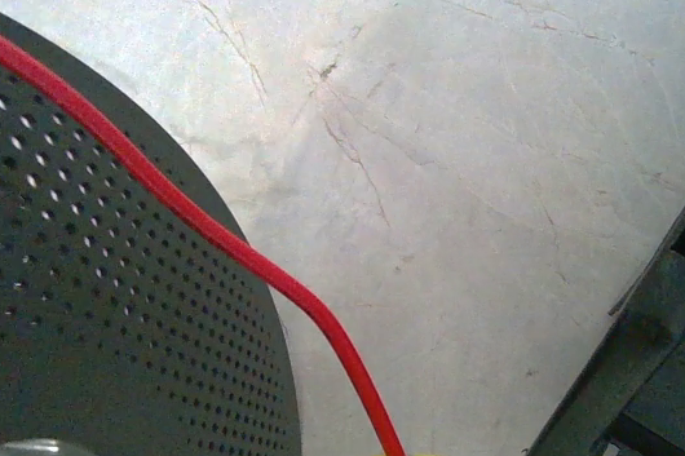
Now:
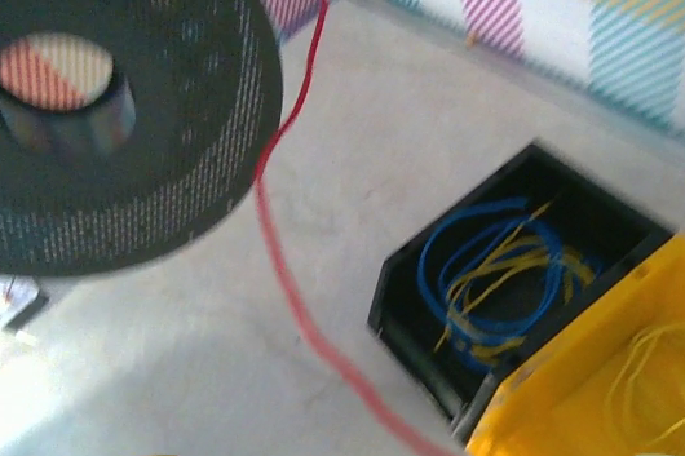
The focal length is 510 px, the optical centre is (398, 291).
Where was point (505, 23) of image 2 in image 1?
out of view
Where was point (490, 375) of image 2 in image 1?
out of view
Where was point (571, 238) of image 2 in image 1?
out of view
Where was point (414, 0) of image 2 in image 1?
out of view
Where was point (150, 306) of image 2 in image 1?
out of view
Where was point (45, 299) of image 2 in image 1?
out of view
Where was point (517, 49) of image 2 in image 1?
out of view
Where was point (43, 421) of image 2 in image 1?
out of view
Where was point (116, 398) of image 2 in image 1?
out of view
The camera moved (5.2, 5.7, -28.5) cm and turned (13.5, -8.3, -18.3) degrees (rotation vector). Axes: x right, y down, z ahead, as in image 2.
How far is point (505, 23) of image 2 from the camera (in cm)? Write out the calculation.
In image 1: out of view, so can't triangulate
Depth ~ 52.2 cm
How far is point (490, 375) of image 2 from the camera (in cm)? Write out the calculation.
In image 1: out of view, so can't triangulate
Depth ~ 29.3 cm
